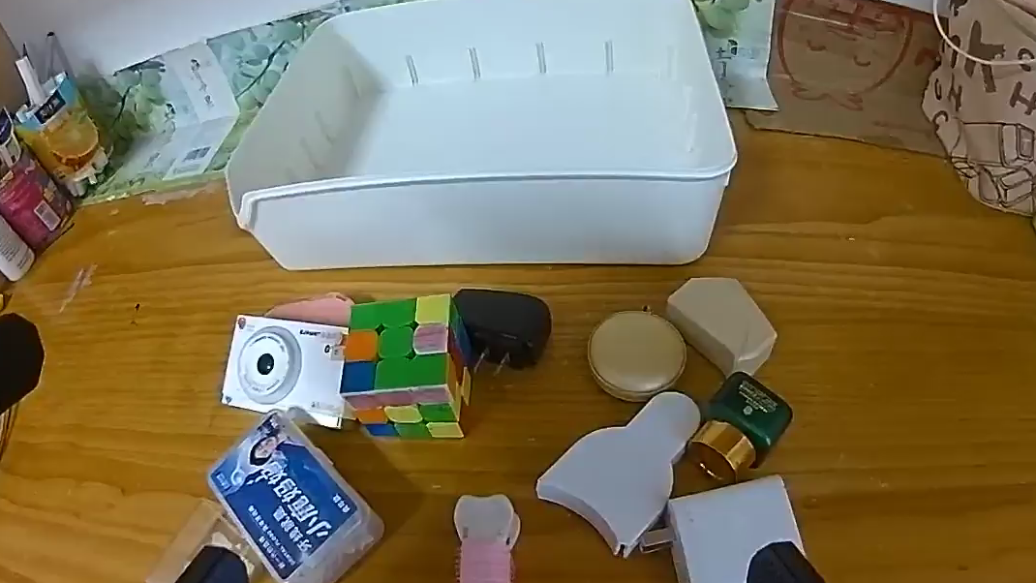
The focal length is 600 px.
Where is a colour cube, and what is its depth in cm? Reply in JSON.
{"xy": [407, 351], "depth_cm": 28.4}
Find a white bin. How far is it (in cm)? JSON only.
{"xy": [503, 123], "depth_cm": 44.8}
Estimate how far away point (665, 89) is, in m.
0.446
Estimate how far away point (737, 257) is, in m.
0.350
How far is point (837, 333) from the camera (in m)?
0.312
